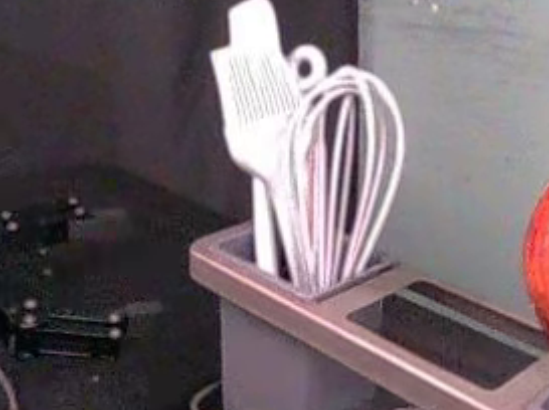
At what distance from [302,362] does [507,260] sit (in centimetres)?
65.3

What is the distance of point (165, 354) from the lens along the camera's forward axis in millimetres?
549

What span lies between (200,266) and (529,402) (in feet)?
0.481

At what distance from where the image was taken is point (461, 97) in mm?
895

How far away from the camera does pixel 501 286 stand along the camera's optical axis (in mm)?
930

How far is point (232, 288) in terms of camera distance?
0.320 metres

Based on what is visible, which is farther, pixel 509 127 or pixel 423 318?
pixel 509 127

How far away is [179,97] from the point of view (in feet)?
3.105

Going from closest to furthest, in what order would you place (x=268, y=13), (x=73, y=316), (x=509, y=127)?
(x=268, y=13), (x=73, y=316), (x=509, y=127)

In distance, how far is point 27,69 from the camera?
0.839 meters

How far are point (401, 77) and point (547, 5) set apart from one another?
0.210 meters

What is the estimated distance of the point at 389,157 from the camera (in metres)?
0.998

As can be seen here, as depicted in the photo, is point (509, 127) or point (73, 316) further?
point (509, 127)

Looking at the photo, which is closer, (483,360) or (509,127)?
(483,360)

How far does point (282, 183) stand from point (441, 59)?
2.083 feet

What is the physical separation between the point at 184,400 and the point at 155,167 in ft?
1.645

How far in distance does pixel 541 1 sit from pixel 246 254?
570mm

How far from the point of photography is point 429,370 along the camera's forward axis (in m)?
0.256

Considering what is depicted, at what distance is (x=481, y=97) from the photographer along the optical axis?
2.878ft

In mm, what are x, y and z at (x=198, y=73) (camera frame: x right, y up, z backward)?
(-91, 159, -944)

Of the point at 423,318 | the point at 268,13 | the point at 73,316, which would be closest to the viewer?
the point at 423,318

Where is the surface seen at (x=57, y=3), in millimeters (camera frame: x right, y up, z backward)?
(-230, 215, -827)

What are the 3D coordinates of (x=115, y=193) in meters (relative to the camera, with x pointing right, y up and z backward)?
(-0.169, 0.013, -0.845)
